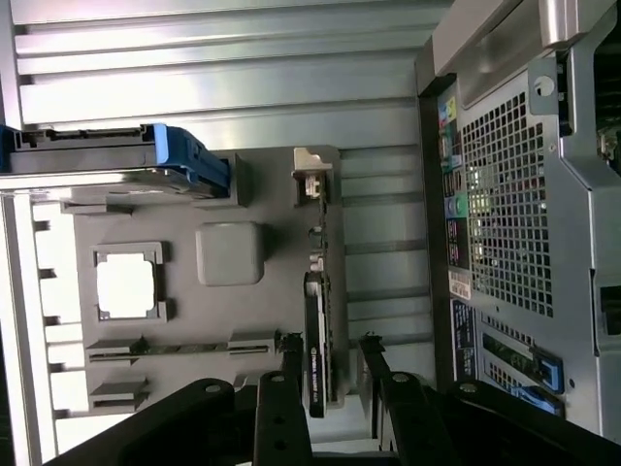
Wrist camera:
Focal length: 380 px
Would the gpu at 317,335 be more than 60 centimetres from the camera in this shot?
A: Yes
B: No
B: No
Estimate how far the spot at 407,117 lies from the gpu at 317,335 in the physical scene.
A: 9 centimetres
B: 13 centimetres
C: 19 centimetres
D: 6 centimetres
C: 19 centimetres
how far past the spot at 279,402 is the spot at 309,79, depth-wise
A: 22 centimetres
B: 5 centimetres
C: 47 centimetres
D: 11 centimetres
A: 22 centimetres
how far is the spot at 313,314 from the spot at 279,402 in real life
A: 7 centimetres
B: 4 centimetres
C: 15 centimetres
C: 15 centimetres
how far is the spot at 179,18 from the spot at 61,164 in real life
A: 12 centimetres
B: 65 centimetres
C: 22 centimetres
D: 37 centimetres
C: 22 centimetres
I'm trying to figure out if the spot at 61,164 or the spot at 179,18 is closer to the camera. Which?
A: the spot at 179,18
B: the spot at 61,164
B: the spot at 61,164
